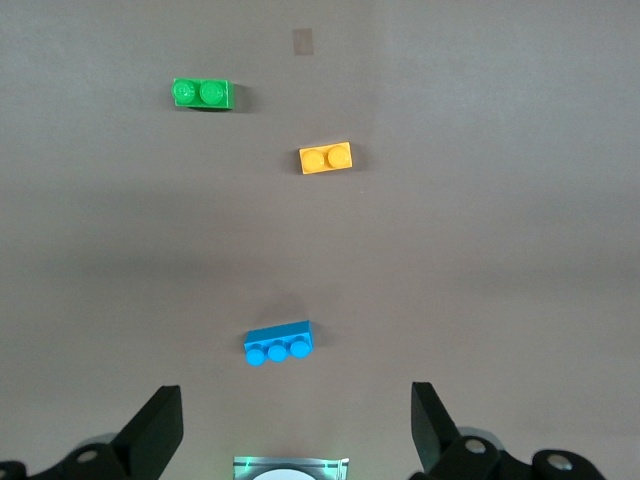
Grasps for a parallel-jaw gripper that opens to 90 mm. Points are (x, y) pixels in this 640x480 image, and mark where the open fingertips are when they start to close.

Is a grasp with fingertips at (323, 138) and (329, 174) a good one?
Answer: Yes

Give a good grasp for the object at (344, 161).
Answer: [[322, 137], [327, 176]]

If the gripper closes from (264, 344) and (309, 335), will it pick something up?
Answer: No

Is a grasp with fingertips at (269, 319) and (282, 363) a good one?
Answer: Yes

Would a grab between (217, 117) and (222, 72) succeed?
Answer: Yes

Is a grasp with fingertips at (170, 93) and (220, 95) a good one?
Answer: No

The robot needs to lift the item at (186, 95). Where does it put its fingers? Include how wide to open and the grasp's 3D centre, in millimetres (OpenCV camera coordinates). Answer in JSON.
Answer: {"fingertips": [[205, 72], [206, 116]], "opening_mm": 50, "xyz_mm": [-142, -181, 468]}

